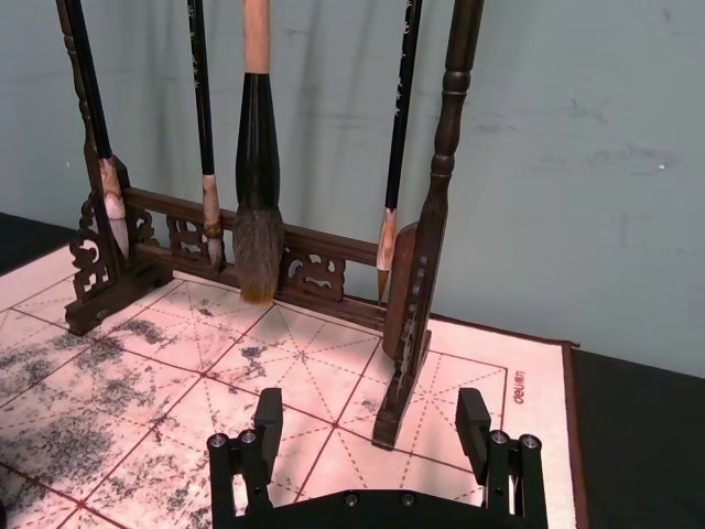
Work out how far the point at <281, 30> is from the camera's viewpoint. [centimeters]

33.6 cm

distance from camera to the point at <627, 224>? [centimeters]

31.7 cm

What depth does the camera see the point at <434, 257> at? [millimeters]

243 mm

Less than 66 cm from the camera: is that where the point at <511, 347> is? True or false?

True

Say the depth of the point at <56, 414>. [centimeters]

26.8 cm

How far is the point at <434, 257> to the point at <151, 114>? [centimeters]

32.6 cm

